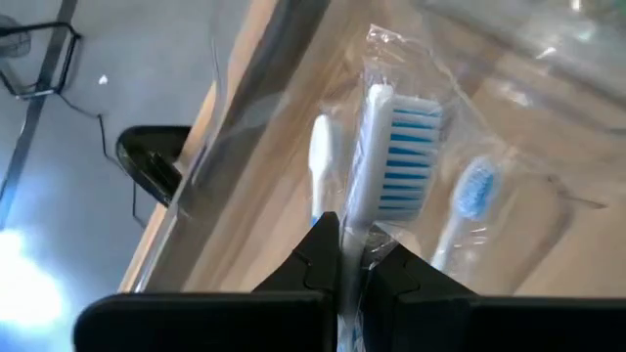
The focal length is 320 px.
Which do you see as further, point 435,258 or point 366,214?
point 435,258

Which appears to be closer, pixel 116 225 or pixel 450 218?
pixel 450 218

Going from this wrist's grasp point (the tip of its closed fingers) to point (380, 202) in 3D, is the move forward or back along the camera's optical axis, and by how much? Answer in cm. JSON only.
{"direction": "back", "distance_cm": 2.9}

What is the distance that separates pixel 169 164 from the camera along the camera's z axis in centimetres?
18.6

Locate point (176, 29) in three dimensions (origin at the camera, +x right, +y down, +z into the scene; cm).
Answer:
(-52.6, -56.6, 119.4)

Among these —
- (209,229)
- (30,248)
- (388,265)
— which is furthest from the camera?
(30,248)

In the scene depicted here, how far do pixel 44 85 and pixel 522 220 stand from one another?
1.864 metres

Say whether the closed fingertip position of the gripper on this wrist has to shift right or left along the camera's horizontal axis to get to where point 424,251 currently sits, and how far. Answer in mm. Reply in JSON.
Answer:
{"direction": "right", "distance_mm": 49}

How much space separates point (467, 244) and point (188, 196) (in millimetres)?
159

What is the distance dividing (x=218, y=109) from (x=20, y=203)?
78.45 inches

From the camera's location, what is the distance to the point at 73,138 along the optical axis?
141.6 cm

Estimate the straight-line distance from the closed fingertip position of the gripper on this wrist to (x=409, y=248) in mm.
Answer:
80

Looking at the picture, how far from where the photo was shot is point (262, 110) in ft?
0.607

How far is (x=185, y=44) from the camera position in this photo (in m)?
1.192

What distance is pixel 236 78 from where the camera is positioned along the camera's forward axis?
172mm

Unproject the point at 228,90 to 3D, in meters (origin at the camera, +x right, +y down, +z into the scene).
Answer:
(-0.048, -0.049, 0.174)

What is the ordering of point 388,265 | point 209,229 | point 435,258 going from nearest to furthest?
point 388,265 → point 435,258 → point 209,229

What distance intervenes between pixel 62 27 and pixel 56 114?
0.377 metres

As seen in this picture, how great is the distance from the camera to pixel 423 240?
0.172m

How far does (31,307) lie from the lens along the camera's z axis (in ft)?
5.335

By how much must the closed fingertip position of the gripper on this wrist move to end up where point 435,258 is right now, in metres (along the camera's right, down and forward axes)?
(0.055, 0.024, 0.062)

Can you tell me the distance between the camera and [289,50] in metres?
0.178

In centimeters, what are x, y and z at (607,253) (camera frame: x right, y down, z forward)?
(14.4, 3.7, 15.4)

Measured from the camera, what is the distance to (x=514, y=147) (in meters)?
0.160

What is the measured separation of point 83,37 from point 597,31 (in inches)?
66.73

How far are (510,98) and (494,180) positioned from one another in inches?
1.70

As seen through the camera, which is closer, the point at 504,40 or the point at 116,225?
the point at 504,40
